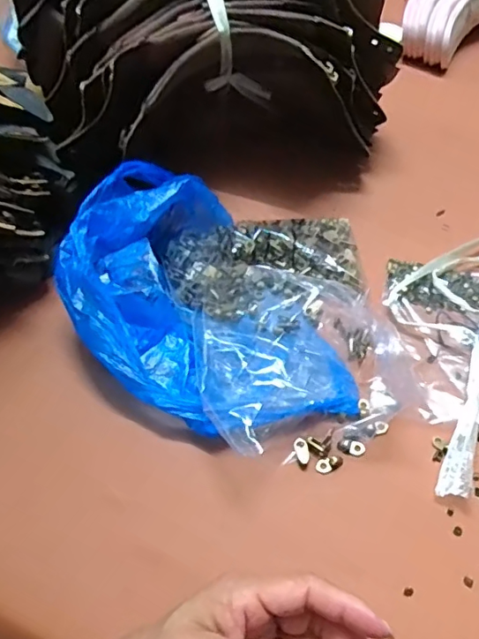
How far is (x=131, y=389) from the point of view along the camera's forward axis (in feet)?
1.174

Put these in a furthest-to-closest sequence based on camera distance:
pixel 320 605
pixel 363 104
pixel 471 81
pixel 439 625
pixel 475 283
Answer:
pixel 471 81 > pixel 363 104 > pixel 475 283 > pixel 439 625 > pixel 320 605

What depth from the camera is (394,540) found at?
307 millimetres

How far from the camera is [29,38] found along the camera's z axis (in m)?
0.466

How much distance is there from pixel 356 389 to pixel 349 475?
0.063 metres

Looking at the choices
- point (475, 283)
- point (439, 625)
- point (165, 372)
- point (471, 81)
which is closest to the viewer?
point (439, 625)

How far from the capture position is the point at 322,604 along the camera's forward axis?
23.7cm

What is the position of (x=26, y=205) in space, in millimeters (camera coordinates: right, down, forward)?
(-158, -83, 419)

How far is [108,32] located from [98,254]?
19.4 centimetres

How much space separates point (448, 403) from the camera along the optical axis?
35.8 centimetres

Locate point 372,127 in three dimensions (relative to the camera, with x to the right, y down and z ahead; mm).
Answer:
(132, -185, 517)

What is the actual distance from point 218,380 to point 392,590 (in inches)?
6.79

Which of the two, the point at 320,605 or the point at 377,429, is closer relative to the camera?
the point at 320,605

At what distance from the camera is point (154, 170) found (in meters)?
0.446

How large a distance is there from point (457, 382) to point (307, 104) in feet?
1.191

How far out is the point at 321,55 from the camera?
0.428 m

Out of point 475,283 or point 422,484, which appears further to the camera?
point 475,283

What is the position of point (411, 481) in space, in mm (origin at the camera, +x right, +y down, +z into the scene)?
(114, 108, 329)

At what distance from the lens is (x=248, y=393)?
36.3cm

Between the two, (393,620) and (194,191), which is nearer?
(393,620)

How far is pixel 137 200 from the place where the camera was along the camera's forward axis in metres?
0.424

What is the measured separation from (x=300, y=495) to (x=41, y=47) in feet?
1.360

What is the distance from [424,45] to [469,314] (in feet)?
1.271
